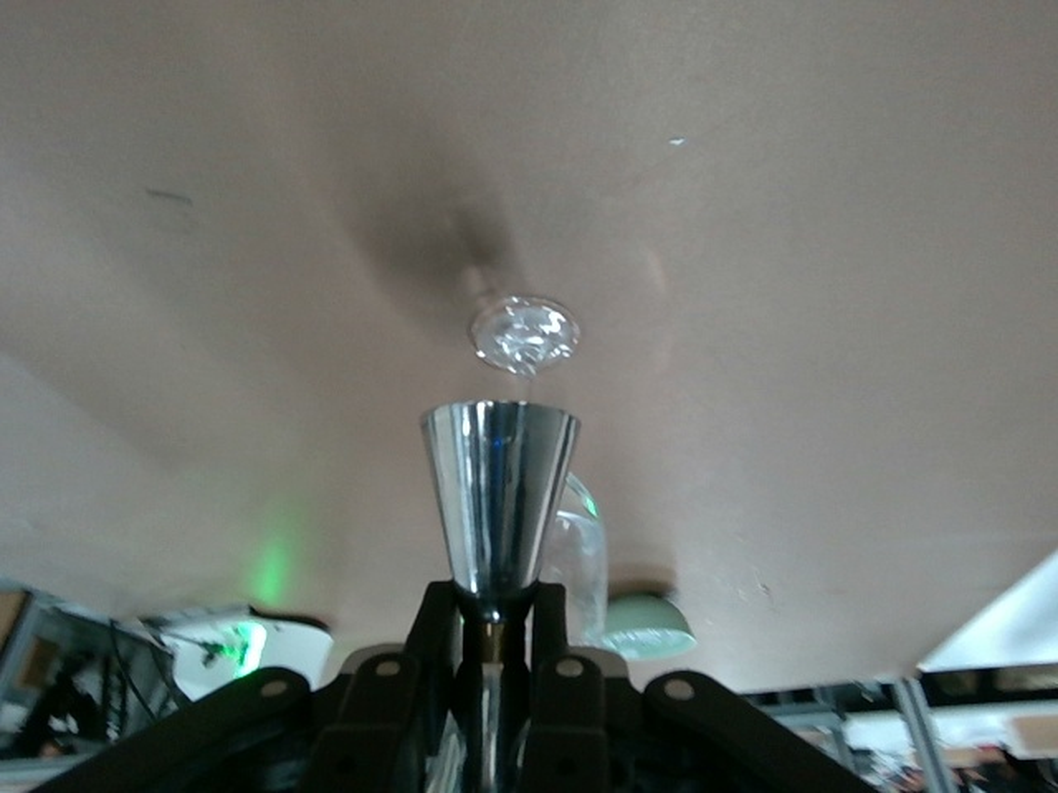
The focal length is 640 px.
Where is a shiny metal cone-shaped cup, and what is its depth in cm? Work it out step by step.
Pixel: (498, 453)
Edge pixels: (500, 402), (500, 622)
Size in the image = 622 - 402 = 220 px
Real size ≈ 4.9 cm
Distance from the camera = focal length · real size / size in the image = 640 · 4.9 / 220 = 14.3 cm
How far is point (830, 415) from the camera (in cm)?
49.9
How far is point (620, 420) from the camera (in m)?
0.49
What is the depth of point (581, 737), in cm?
9.2
